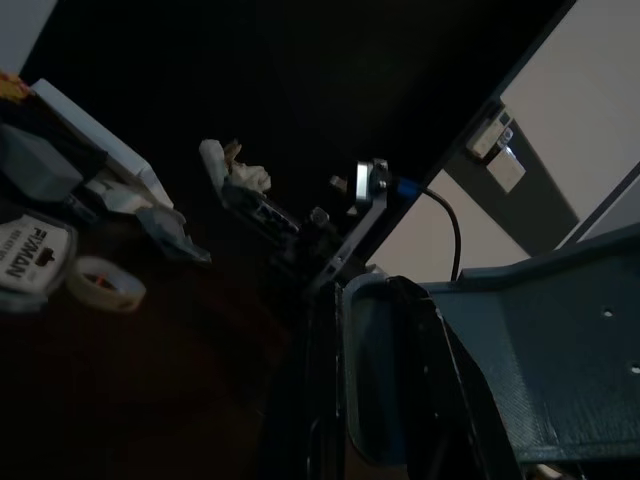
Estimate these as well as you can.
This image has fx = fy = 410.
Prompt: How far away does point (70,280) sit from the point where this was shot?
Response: about 11.5 inches

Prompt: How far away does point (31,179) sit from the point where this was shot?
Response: about 12.4 inches

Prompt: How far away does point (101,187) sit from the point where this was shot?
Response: about 17.7 inches

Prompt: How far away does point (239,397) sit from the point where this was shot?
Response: about 11.8 inches

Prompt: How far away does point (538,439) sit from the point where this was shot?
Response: about 4.1 inches

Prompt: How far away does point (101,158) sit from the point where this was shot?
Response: about 17.0 inches

